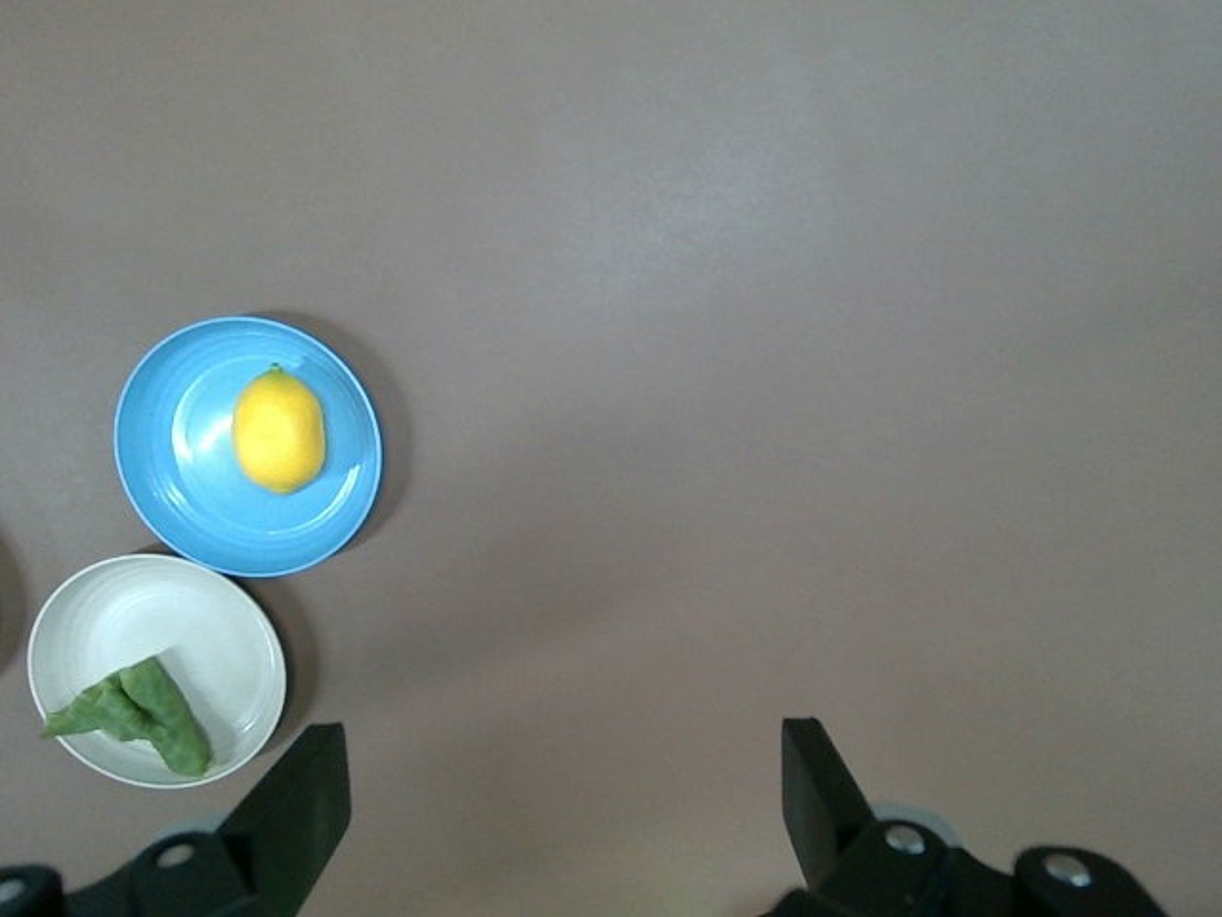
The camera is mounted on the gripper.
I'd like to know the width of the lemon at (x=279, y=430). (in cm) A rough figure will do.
7 centimetres
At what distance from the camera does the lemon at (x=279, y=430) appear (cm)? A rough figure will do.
51 centimetres
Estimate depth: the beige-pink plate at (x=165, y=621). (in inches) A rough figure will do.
23 inches
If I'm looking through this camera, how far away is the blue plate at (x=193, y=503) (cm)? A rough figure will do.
57 centimetres
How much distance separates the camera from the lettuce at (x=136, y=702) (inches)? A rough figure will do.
23 inches
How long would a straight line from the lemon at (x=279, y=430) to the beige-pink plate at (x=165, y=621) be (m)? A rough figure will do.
0.21 metres
